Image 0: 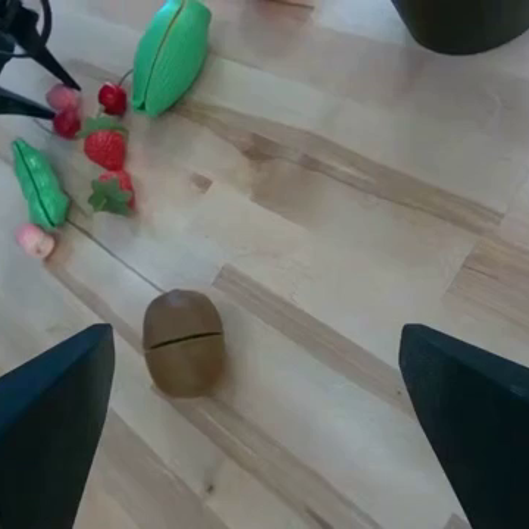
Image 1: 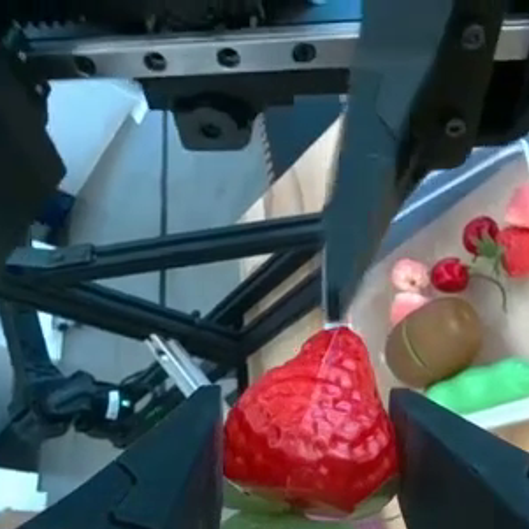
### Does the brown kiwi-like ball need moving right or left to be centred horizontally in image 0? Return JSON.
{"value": "right"}

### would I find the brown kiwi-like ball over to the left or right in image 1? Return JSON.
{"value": "right"}

